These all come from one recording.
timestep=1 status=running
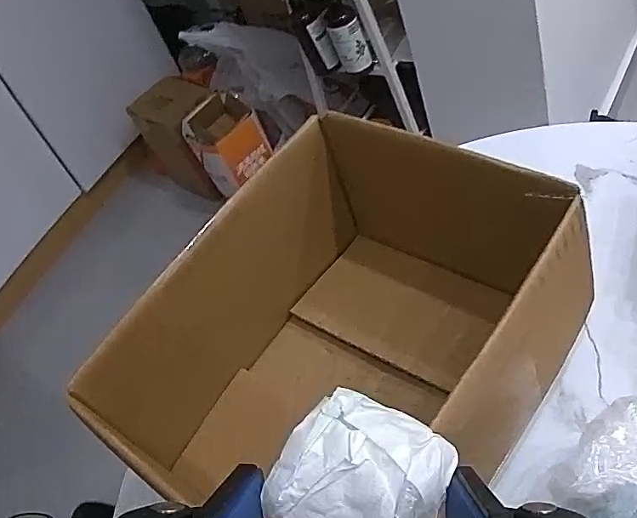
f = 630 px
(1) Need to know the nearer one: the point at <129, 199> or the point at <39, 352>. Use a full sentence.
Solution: Of the point at <129, 199> and the point at <39, 352>, the shallower in depth is the point at <39, 352>.
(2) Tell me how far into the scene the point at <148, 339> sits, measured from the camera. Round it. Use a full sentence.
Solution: As far as I can tell, the point at <148, 339> is 1 ft from the camera.
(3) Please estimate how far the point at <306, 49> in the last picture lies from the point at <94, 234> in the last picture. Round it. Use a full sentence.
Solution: Measured point to point, the point at <306, 49> in the last picture and the point at <94, 234> in the last picture are 3 ft apart.
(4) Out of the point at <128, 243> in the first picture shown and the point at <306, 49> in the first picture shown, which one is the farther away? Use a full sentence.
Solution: Of the point at <128, 243> in the first picture shown and the point at <306, 49> in the first picture shown, the one sitting further away is the point at <128, 243> in the first picture shown.
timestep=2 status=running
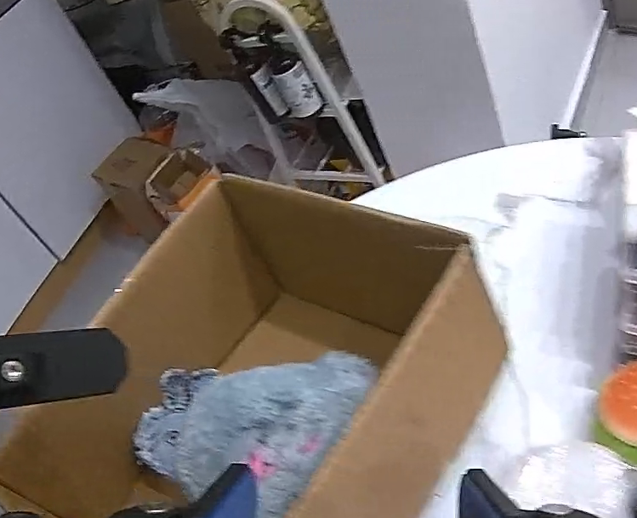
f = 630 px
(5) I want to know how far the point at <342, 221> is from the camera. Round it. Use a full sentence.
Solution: In this image, the depth of the point at <342, 221> is roughly 1 ft.
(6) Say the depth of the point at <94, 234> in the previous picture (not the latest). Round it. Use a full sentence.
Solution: The depth of the point at <94, 234> in the previous picture (not the latest) is 6 ft.
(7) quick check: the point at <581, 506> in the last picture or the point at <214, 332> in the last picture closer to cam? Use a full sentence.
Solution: Between the point at <581, 506> in the last picture and the point at <214, 332> in the last picture, the lens is nearest to the point at <581, 506> in the last picture.
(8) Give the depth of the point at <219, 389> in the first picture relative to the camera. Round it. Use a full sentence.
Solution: The range from the camera to the point at <219, 389> in the first picture is 1 ft.
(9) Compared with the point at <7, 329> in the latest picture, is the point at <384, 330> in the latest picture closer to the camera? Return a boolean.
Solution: true
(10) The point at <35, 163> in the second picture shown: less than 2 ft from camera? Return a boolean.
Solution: false
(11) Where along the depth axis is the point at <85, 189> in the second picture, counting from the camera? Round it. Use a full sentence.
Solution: The point at <85, 189> in the second picture has a depth from the camera of 6 ft.
